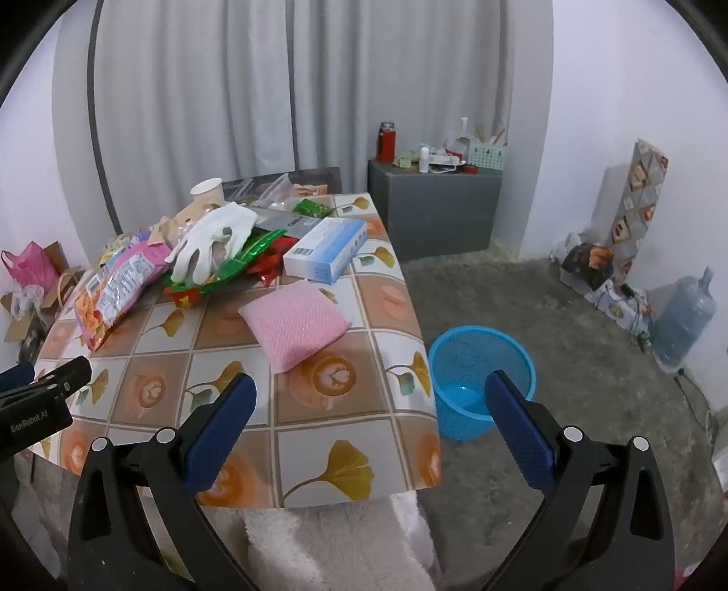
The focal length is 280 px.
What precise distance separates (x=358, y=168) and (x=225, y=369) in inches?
44.51

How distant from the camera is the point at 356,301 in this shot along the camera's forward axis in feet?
1.050

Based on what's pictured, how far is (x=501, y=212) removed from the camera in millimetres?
1273

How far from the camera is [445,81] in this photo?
1.003m

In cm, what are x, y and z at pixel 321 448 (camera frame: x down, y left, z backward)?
(11.3, 3.8, -18.8)

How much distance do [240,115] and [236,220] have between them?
906mm

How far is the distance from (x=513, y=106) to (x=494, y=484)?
57.96 inches

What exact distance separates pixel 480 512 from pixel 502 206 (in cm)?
130.2

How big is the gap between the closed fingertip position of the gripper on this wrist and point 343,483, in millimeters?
104

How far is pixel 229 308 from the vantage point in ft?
1.018

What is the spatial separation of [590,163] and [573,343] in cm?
92.4

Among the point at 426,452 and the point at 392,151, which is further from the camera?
the point at 392,151

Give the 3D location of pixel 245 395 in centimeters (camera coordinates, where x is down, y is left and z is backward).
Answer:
(3.6, 4.7, -9.3)

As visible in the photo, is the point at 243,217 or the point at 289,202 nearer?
the point at 243,217

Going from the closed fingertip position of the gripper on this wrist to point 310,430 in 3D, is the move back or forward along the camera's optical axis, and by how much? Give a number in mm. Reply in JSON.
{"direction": "forward", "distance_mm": 71}

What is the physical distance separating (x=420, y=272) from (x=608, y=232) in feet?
3.572

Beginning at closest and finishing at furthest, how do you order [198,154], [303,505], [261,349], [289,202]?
[303,505], [261,349], [289,202], [198,154]

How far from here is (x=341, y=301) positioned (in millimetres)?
319

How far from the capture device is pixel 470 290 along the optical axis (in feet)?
3.550

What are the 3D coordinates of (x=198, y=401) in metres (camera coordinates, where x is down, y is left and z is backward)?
(0.095, 0.161, -0.211)

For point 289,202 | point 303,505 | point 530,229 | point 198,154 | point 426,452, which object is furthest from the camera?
point 530,229

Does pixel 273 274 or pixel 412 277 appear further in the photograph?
pixel 412 277

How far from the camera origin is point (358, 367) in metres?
0.249

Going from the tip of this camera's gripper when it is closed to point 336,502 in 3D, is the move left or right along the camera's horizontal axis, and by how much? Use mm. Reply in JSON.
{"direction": "left", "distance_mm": 26}

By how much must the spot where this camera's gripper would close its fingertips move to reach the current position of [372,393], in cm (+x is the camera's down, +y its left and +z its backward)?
(4.4, 0.1, -10.1)

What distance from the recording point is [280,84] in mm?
793

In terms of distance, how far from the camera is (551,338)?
2.875ft
